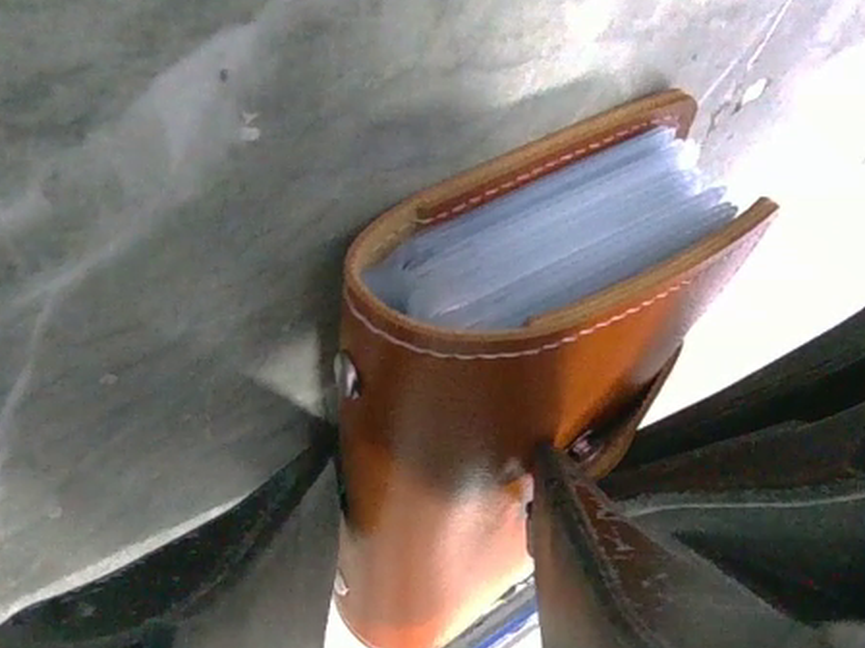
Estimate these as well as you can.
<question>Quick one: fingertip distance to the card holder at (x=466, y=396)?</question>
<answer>35 mm</answer>
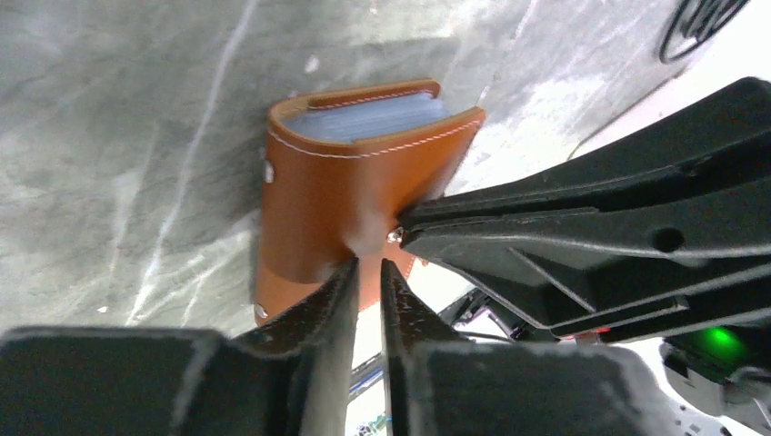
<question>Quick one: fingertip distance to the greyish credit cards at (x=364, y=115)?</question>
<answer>58 mm</answer>
